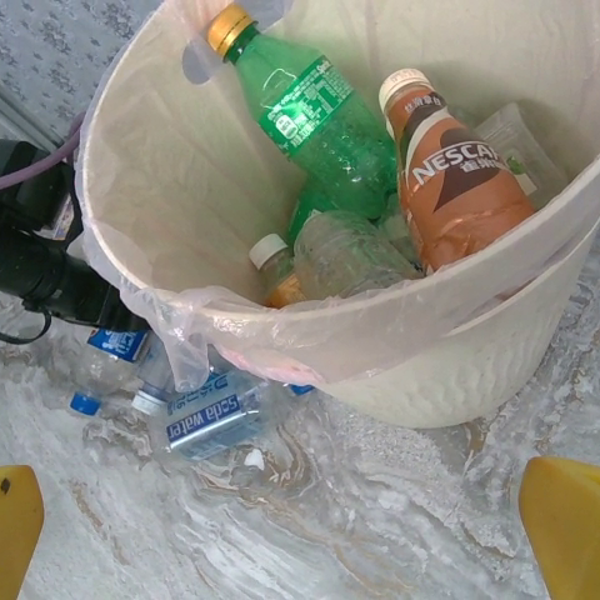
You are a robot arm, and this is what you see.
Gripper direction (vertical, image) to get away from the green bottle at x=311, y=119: down.
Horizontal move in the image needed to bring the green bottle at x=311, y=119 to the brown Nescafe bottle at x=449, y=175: right.
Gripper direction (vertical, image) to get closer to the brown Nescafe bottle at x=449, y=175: up.
